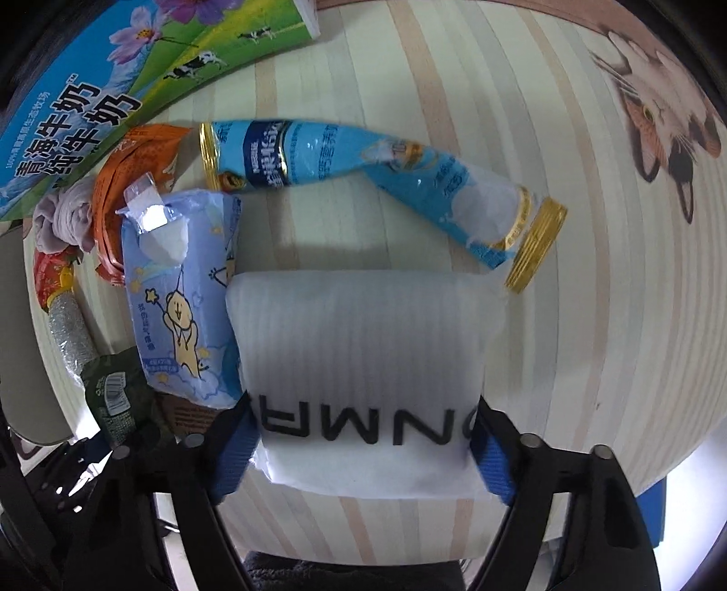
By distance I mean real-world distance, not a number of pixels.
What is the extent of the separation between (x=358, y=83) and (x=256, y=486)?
0.866ft

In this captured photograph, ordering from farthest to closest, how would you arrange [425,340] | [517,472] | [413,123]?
[413,123] → [425,340] → [517,472]

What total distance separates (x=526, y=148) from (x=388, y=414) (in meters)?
0.134

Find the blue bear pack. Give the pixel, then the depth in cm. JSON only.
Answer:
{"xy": [181, 299], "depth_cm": 10.6}

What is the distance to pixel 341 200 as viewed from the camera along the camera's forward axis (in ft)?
0.395

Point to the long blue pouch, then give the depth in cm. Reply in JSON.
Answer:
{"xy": [363, 167], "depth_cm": 11.0}

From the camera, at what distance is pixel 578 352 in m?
0.121

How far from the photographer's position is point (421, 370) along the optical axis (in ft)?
0.288

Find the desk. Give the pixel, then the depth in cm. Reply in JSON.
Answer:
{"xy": [567, 272], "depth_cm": 11.4}

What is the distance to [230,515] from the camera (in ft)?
0.614

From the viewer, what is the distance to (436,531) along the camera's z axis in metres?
0.161

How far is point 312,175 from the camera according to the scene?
11.1cm

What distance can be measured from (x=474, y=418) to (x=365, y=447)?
4.1cm

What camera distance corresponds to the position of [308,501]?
16.5 cm

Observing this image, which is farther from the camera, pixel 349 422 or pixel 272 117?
pixel 272 117

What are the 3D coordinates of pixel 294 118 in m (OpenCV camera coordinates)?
(-0.033, -0.093, 0.113)

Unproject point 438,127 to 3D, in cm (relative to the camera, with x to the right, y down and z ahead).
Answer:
(3.6, -8.4, 10.7)

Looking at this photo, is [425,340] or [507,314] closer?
[425,340]

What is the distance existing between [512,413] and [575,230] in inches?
4.13

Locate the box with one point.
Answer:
(105, 77)

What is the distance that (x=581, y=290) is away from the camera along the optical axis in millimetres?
114

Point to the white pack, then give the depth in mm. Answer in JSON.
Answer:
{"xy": [363, 363], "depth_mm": 89}
